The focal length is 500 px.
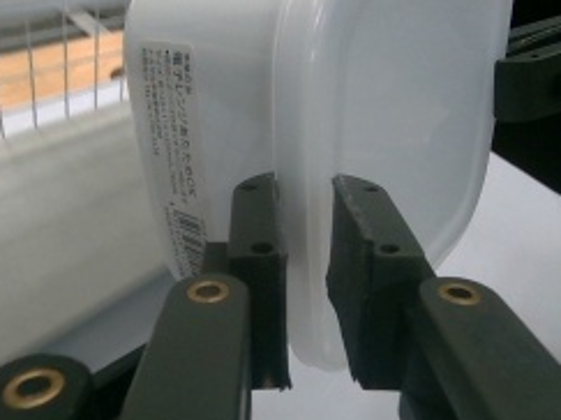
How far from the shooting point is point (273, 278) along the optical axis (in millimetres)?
84

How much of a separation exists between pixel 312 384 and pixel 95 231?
165mm

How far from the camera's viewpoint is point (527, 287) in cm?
41.8

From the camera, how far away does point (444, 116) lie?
0.607 feet

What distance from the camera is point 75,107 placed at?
404 millimetres

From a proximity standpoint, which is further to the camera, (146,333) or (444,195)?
(146,333)

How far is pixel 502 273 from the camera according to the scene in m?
0.421

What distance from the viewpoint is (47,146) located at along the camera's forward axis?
355 mm

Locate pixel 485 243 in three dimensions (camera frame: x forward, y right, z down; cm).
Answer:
(44.5, 18.2, 3.0)

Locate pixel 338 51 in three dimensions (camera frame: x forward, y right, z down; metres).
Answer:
(0.121, 0.014, -0.037)

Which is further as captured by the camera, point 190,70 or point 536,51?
point 536,51

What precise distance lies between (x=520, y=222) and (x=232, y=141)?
0.413 m

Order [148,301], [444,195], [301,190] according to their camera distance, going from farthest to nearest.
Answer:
[148,301] → [444,195] → [301,190]

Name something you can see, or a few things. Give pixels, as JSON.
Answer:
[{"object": "printed label", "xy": [174, 151]}]

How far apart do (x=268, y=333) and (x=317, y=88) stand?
5.9 cm

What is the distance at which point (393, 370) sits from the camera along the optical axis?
0.288 feet

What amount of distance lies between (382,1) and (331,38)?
0.029 meters

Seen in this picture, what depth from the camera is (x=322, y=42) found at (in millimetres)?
113
